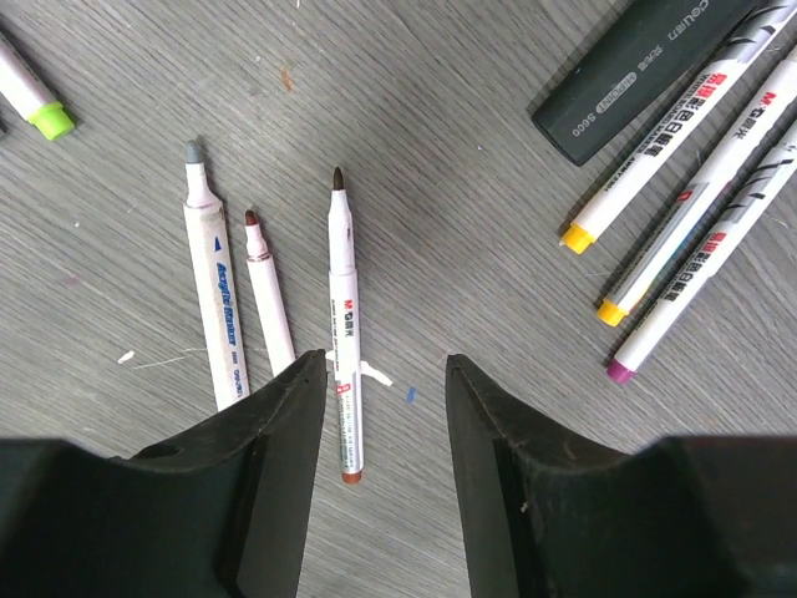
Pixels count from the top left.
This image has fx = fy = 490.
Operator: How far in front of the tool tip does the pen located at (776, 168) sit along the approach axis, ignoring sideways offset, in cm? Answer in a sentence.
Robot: The pen located at (776, 168) lies ahead of the gripper tips, along the gripper axis, by 5.8 centimeters.
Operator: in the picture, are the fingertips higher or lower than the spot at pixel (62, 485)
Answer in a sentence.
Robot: The fingertips are higher in the picture.
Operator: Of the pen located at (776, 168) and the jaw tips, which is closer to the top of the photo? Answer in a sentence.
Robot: The pen located at (776, 168) is nearer the top of the photo than the jaw tips.
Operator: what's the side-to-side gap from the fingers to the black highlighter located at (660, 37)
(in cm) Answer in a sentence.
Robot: The sideways correction needed to align the end effector with the black highlighter located at (660, 37) is 8.0 centimeters right.
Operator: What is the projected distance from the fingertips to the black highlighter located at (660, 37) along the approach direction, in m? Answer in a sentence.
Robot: Counting only the direction the gripper points, the black highlighter located at (660, 37) is ahead of the jaw tips by 0.066 meters.
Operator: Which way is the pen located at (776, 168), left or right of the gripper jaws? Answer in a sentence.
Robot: To grasp the pen located at (776, 168), the jaws have to slide right.
